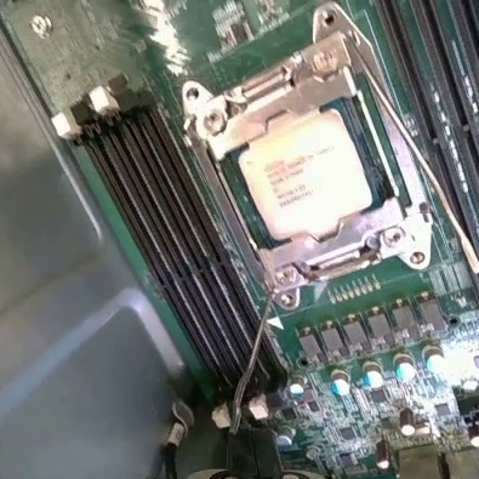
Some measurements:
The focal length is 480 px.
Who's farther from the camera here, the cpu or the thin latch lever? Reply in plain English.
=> The thin latch lever is further.
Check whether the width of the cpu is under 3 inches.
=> yes
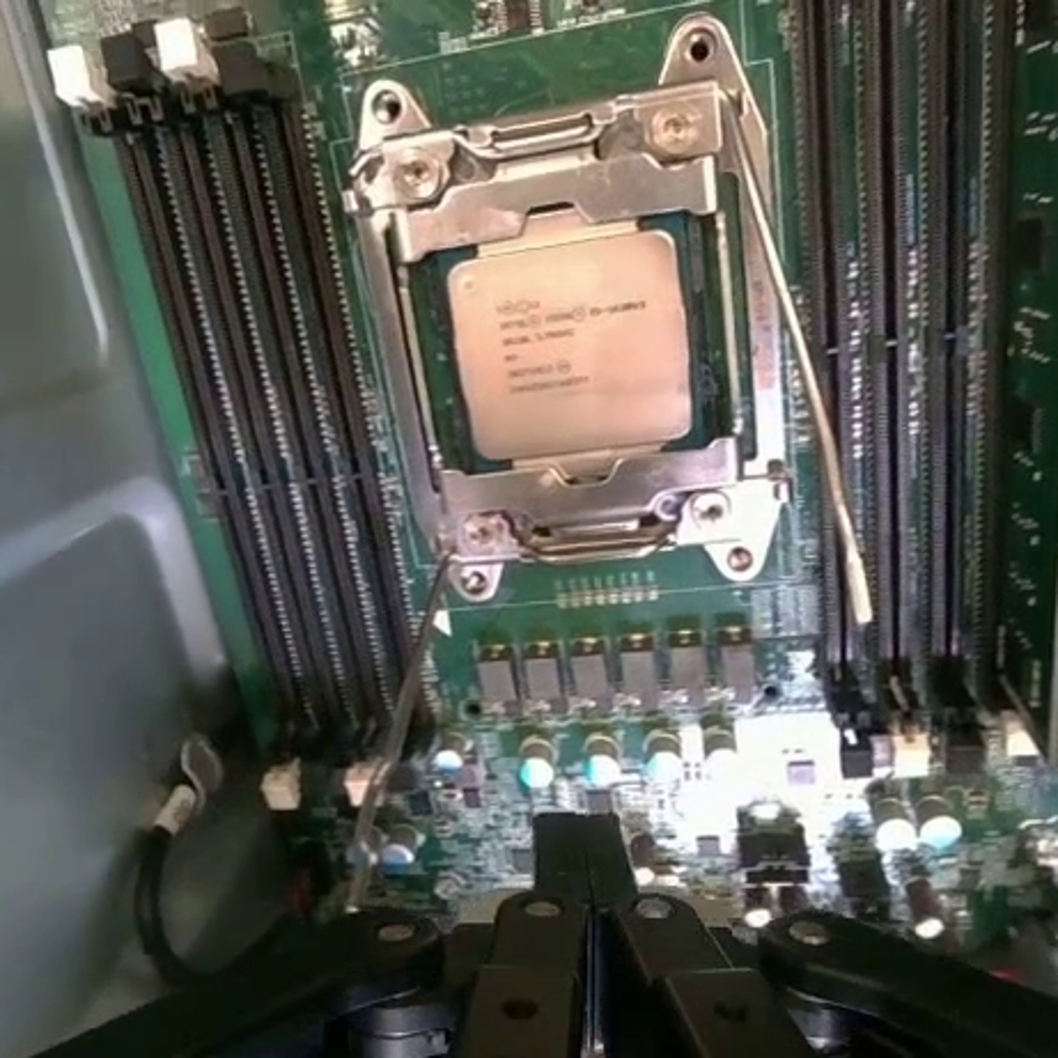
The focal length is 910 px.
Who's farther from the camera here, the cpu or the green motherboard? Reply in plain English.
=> The green motherboard is further.
